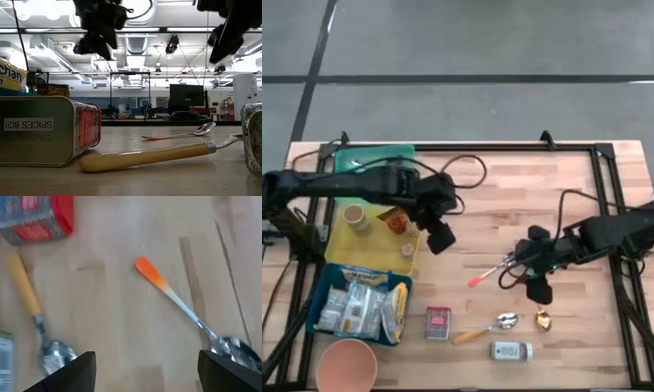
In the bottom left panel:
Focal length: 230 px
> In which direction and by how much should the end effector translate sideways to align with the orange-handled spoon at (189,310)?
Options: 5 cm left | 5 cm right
5 cm right
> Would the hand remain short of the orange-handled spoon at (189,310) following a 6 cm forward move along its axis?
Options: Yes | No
Yes
